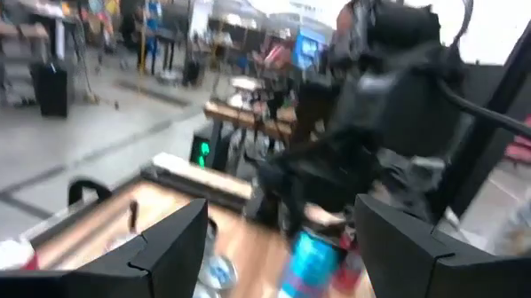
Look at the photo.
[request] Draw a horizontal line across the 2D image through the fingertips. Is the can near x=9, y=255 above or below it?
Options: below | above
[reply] below
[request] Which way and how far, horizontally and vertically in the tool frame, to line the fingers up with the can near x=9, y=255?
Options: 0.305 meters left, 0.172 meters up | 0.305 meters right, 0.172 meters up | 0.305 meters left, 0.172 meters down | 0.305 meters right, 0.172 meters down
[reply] 0.305 meters left, 0.172 meters down
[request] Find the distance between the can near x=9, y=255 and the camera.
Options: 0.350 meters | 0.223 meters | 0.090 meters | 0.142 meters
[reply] 0.350 meters
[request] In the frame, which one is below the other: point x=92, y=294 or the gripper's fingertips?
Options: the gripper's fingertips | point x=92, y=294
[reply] point x=92, y=294
